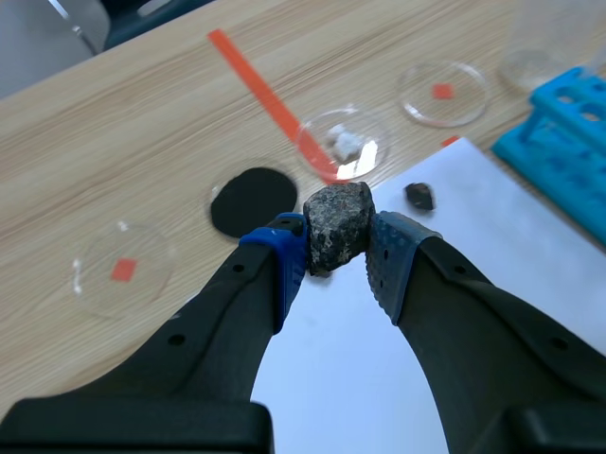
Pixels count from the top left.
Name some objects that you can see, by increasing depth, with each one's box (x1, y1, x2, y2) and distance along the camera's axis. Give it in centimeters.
- white paper sheet: [253, 139, 606, 454]; 26.9 cm
- blue test tube rack: [492, 68, 606, 244]; 32.3 cm
- clear petri dish: [73, 221, 174, 319]; 33.5 cm
- clear plastic beaker: [499, 0, 606, 91]; 34.1 cm
- clear petri dish: [205, 158, 299, 240]; 35.1 cm
- white chunk: [334, 131, 364, 163]; 35.6 cm
- clear petri dish: [294, 106, 390, 182]; 35.7 cm
- white chunk: [327, 124, 346, 142]; 36.7 cm
- clear petri dish: [398, 61, 489, 128]; 39.0 cm
- red tape strip: [207, 29, 337, 175]; 40.4 cm

